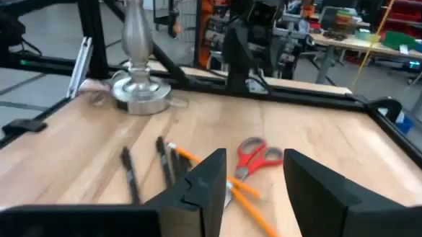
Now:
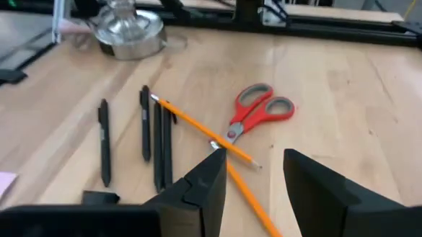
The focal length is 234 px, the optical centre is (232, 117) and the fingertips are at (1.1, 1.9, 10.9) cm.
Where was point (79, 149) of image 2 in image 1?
[108, 188]
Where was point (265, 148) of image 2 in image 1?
[267, 186]
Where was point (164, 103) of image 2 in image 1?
[179, 150]
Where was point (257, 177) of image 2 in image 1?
[265, 210]
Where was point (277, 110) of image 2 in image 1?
[272, 157]
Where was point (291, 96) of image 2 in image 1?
[280, 147]
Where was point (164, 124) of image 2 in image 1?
[181, 167]
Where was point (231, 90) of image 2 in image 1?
[232, 142]
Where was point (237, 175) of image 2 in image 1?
[251, 207]
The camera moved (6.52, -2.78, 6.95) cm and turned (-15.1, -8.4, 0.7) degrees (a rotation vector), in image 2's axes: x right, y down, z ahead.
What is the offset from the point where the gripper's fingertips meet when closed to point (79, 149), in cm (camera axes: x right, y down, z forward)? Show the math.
In image 1: (108, 188)
Lens distortion: small
Without the rotation = (108, 188) rotated by (15.1, 8.4, -0.7) degrees = (154, 123)
Shift in x = 154 - 79 = 75 px
Pixels from centre = 154 - 232 = -78 px
Depth = (focal length × move right - pixels from centre × move ahead) / shift = (234 × 6.52 - (-78) × 6.95) / 75 = (1525.68 - (-542.1)) / 75 = 2067.78 / 75 = 27.6 cm
Right of the camera ≈ -18.2 cm
Down from the camera ≈ 3.8 cm
From the fingertips = (right, down, depth) - fingertips = (-18.2, 3.8, 27.6) - (1.1, 1.9, 10.9) = (-19.3, 1.9, 16.7) cm
Would the fingertips close on that exact spot? no
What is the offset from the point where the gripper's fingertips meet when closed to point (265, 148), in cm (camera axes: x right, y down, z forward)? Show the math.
In image 1: (267, 186)
Lens distortion: small
Without the rotation = (267, 186) rotated by (15.1, 8.4, -0.7) degrees = (302, 123)
Shift in x = 302 - 265 = 37 px
Pixels from centre = 302 - 232 = 70 px
Depth = (focal length × move right - pixels from centre × move ahead) / shift = (234 × 6.52 - 70 × 6.95) / 37 = (1525.68 - 486.5) / 37 = 1039.18 / 37 = 28.1 cm
Right of the camera = (x - centre x) × depth / focal length = (265 - 232) × 28.1 / 234 = 4.0 cm
Down from the camera = (y - centre y) × depth / focal length = (148 - 117) × 28.1 / 234 = 3.7 cm
From the fingertips = (right, down, depth) - fingertips = (4.0, 3.7, 28.1) - (1.1, 1.9, 10.9) = (2.9, 1.8, 17.2) cm
Would the fingertips close on that exact spot? no
